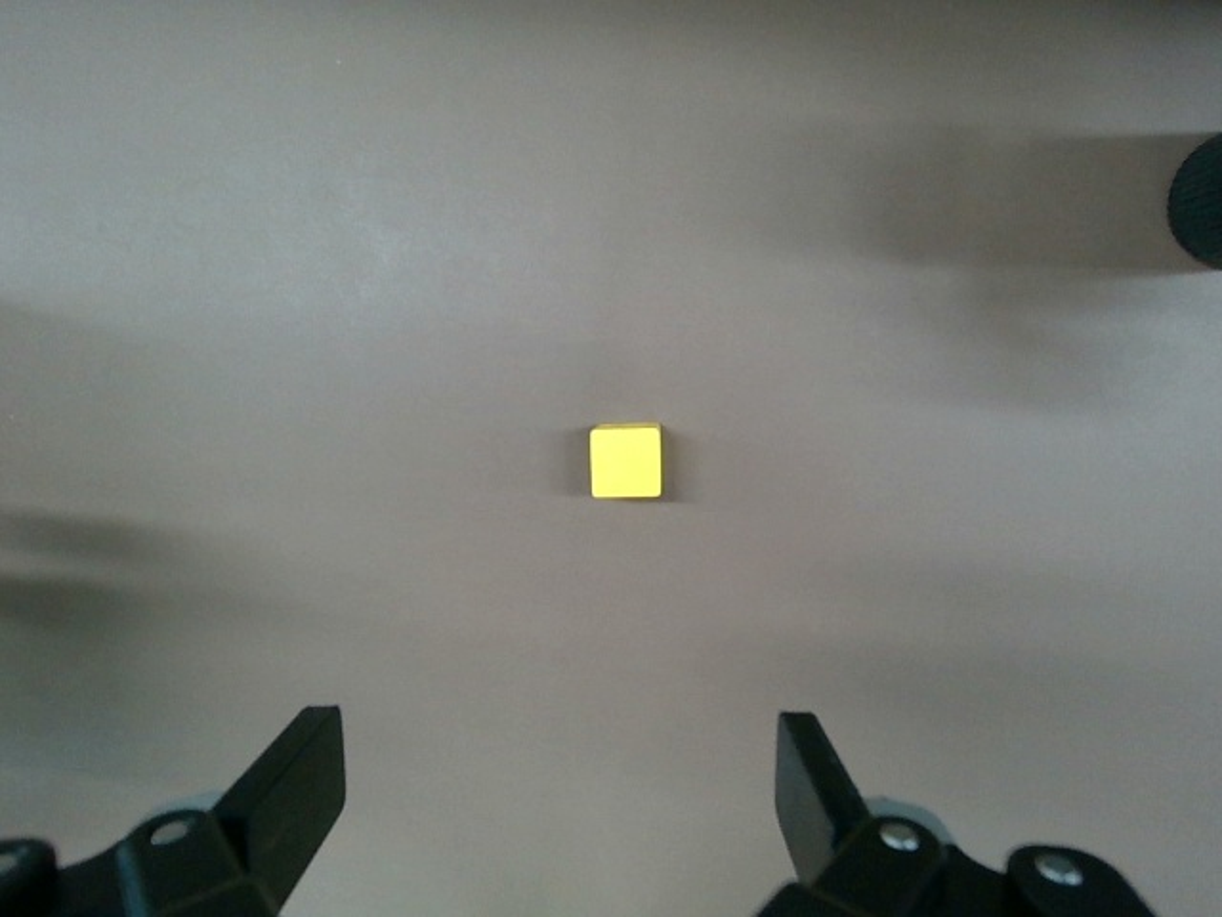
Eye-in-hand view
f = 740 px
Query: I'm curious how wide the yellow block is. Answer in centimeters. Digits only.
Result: 5
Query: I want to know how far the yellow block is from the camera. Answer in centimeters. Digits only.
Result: 53
